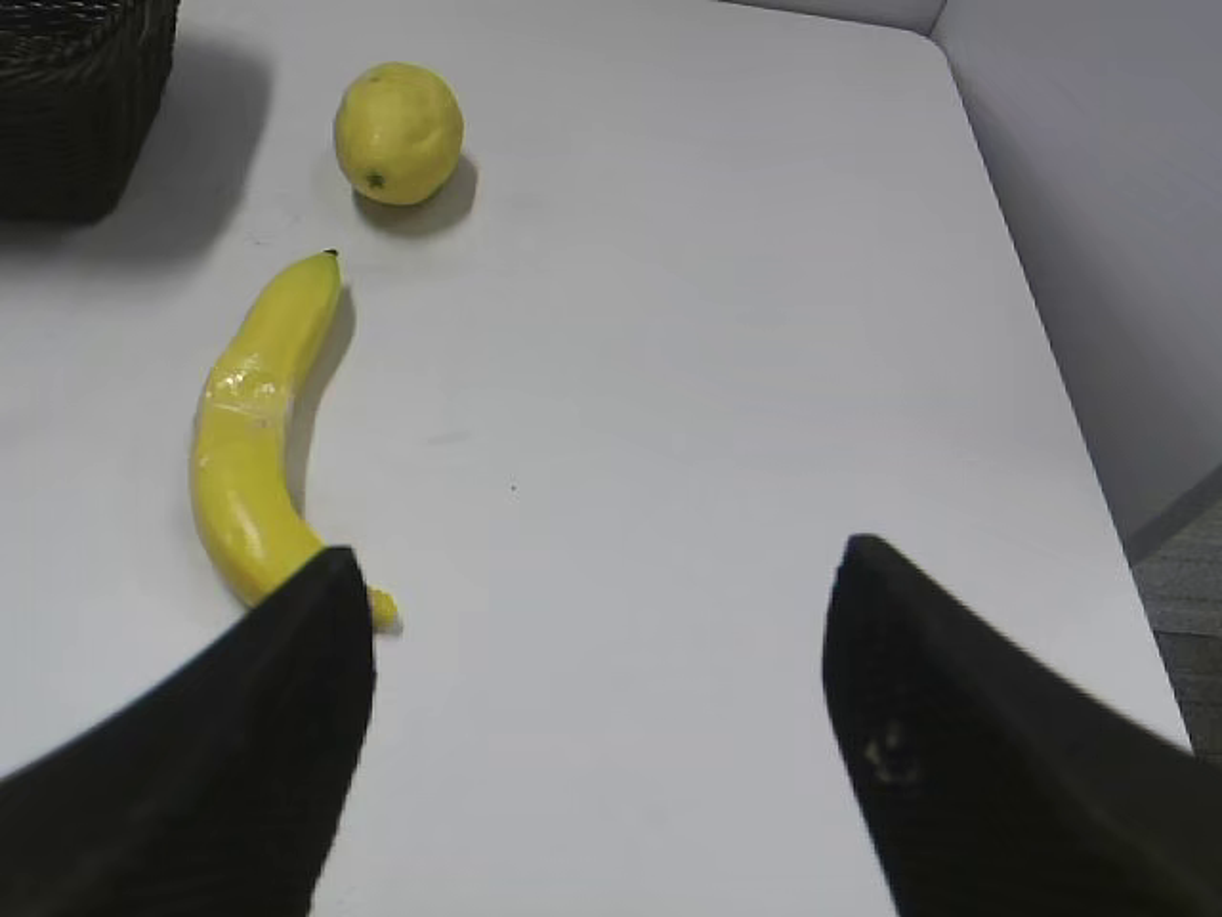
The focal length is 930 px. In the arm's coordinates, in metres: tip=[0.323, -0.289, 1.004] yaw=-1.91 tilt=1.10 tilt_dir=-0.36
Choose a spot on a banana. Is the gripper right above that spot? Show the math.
Banana: at (245, 449)
Where the gripper would land: below the picture
Offset right in the picture ≈ -0.123 m
Offset up in the picture ≈ 0.163 m
Picture right, in the arm's axes = (cos(yaw), sin(yaw)) = (cos(-1.91), sin(-1.91)) = (-0.333, -0.943)
Picture up, in the arm's axes = (-sin(yaw), cos(yaw)) = (0.943, -0.333)
Move = offset right × picture right + offset up × picture up = -0.123 × (-0.333, -0.943) + 0.163 × (0.943, -0.333) = (0.195, 0.062) m
Target = tip + move = (0.323, -0.289) + (0.195, 0.062) = (0.518, -0.227) m
Length of the move = √(0.195² + 0.062²) = 0.205 m
Lined up (within 0.02 m)? 0.205 ≥ 0.02, so no
